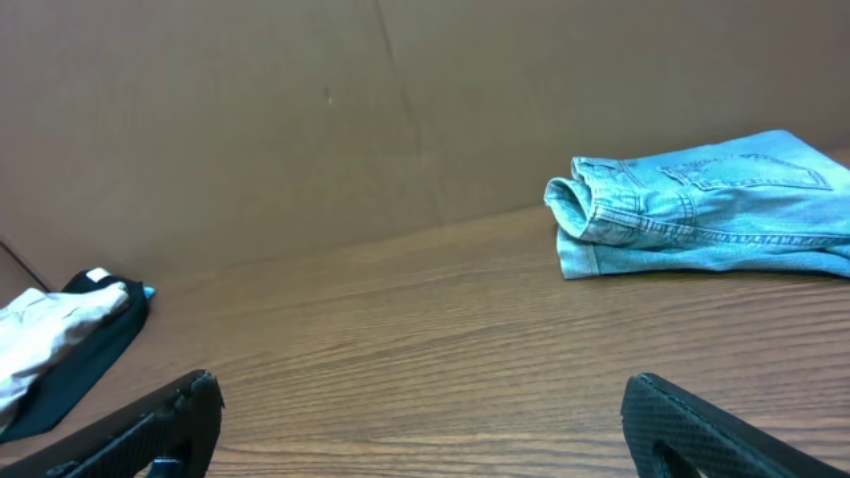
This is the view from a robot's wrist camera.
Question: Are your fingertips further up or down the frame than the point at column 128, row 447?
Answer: up

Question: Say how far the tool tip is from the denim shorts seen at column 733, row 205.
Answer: around 0.408 m

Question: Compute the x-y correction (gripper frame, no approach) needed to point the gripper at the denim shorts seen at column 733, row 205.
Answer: right: 0.279 m, then down: 0.062 m

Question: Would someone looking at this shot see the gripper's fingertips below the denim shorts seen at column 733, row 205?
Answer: yes

